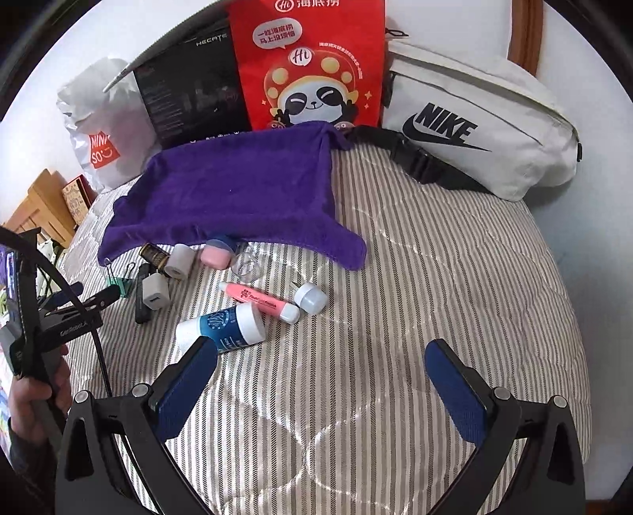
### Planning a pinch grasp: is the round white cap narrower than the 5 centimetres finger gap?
Yes.

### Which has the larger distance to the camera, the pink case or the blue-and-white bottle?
Between the pink case and the blue-and-white bottle, the greater distance from the camera belongs to the pink case.

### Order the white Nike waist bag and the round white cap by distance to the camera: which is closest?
In the comparison between the white Nike waist bag and the round white cap, the closer to the camera is the round white cap.

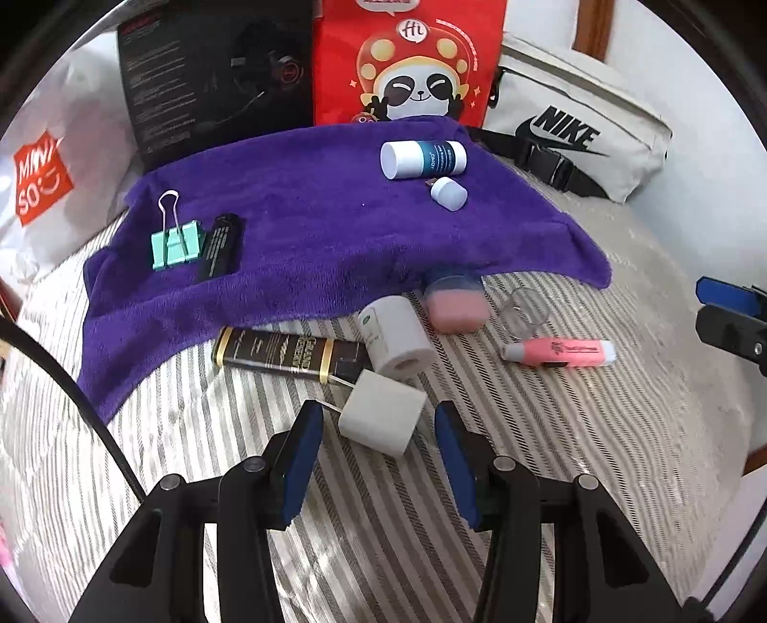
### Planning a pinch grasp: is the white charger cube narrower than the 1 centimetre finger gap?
No.

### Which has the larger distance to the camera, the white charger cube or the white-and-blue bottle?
Between the white charger cube and the white-and-blue bottle, the greater distance from the camera belongs to the white-and-blue bottle.

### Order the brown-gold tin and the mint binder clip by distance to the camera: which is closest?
In the comparison between the brown-gold tin and the mint binder clip, the closer to the camera is the brown-gold tin.

